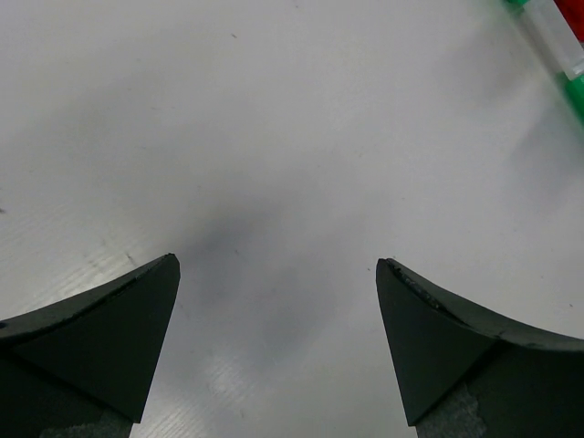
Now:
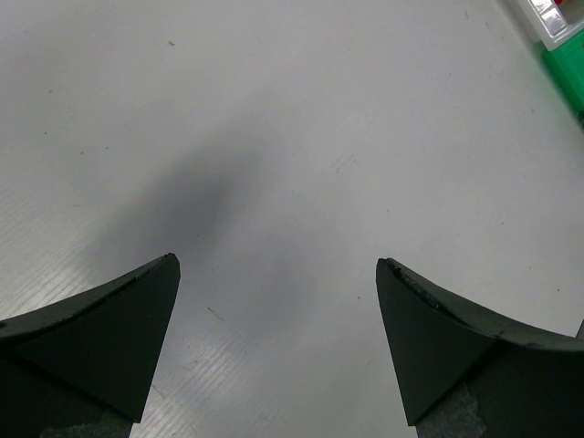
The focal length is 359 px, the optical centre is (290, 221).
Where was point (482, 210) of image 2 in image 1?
[495, 215]
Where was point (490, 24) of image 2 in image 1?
[514, 53]
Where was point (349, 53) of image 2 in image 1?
[380, 63]
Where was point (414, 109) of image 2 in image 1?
[436, 116]
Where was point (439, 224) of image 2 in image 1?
[452, 220]
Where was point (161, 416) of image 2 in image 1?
[186, 339]
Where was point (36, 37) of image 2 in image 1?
[134, 23]
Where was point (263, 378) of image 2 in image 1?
[276, 325]
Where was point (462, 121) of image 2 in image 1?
[481, 133]
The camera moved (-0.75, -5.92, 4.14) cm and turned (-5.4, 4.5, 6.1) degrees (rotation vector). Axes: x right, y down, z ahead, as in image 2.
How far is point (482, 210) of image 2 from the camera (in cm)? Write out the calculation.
Same point in image 1: (495, 215)
Lens distortion: small
Corrected for the turn = (495, 215) rotated by (5.4, -4.5, -6.1) degrees = (457, 162)
Shift in y = 162 - 210 = -48 px
Pixels from centre = 162 - 221 = -59 px
Depth = (focal length × move down - pixels from centre × move ahead) / shift = (359 × (-5.92) - (-59) × 4.14) / (-48) = (-2125.28 - (-244.26)) / (-48) = -1881.02 / (-48) = 39.2 cm
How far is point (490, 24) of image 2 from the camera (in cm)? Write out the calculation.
Same point in image 1: (514, 53)
Lens distortion: small
Corrected for the turn = (514, 53) rotated by (5.4, -4.5, -6.1) degrees = (466, -4)
Shift in y = -4 - 24 = -28 px
Pixels from centre = -4 - 221 = -225 px
Depth = (focal length × move down - pixels from centre × move ahead) / shift = (359 × (-5.92) - (-225) × 4.14) / (-28) = (-2125.28 - (-931.5)) / (-28) = -1193.78 / (-28) = 42.6 cm
